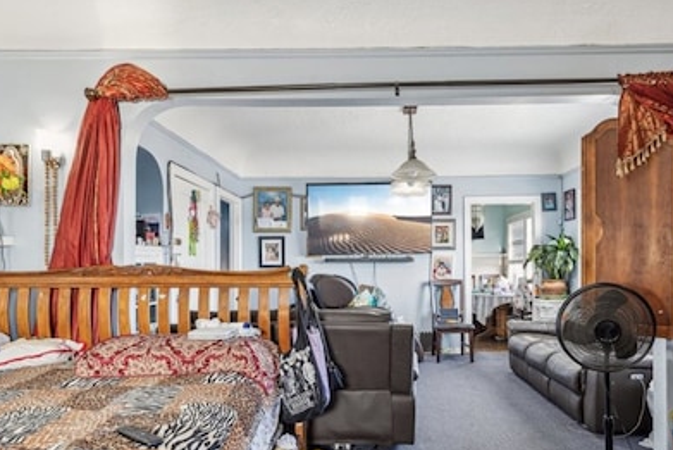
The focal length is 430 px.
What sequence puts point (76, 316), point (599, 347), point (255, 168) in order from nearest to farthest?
point (599, 347) < point (76, 316) < point (255, 168)

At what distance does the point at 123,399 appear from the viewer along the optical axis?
159 cm

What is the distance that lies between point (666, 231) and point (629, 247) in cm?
27

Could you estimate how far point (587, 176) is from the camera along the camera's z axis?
2833 millimetres

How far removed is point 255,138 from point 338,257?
189cm

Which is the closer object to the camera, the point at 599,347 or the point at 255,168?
the point at 599,347

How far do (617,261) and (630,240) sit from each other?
6.1 inches

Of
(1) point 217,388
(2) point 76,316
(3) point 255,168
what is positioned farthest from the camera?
(3) point 255,168

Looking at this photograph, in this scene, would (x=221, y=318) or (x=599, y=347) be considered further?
(x=221, y=318)

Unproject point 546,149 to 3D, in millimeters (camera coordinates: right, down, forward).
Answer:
(2734, -944, 5565)

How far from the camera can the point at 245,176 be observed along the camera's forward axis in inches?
244

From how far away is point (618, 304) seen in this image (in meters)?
2.11

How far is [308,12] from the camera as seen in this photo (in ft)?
8.60

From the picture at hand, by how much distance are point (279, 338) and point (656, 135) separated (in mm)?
2347

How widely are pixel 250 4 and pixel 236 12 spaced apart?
115 mm

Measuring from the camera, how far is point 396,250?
5831 mm

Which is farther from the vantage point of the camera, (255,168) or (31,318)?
(255,168)

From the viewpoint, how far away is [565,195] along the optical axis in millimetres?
5691

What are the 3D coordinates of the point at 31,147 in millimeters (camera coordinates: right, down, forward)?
(-1853, -447, 2837)

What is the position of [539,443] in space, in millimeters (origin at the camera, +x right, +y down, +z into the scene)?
(1382, 1487, 2679)

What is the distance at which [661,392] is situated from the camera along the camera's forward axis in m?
2.25

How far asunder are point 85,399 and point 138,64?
6.83 feet

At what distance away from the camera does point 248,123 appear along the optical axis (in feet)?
15.4
